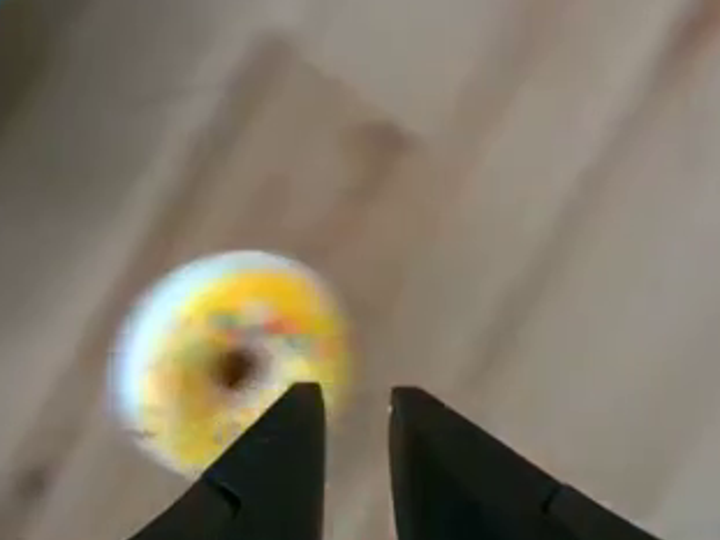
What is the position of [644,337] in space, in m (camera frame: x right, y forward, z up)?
(0.086, 0.234, -0.021)

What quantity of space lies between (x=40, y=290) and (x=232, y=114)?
54mm

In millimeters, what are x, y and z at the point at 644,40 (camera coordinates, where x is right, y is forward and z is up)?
(75, 208, 61)

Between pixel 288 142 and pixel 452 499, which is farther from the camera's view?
pixel 288 142

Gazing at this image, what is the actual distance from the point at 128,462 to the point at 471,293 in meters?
0.10

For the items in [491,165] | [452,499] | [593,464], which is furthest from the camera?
[593,464]

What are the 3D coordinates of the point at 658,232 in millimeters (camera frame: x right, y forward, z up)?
(87, 227, 11)

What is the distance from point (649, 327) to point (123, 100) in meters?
0.17

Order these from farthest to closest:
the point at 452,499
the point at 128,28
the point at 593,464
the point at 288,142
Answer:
the point at 593,464, the point at 288,142, the point at 128,28, the point at 452,499

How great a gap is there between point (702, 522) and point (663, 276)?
0.322 feet

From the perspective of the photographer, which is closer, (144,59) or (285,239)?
(144,59)

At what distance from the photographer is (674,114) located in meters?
0.22

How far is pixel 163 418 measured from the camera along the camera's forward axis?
0.15m

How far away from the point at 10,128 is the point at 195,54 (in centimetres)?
4.0

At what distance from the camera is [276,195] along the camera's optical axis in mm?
168

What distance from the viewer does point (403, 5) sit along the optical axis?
0.568 ft

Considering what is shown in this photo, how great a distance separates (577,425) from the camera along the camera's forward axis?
0.23m

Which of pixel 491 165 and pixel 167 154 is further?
pixel 491 165

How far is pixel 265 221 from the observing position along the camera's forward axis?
168 mm

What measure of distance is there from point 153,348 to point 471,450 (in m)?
0.08

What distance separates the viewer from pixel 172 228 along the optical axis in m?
0.16

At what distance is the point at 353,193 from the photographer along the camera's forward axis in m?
0.18

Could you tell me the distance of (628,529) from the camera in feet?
0.22
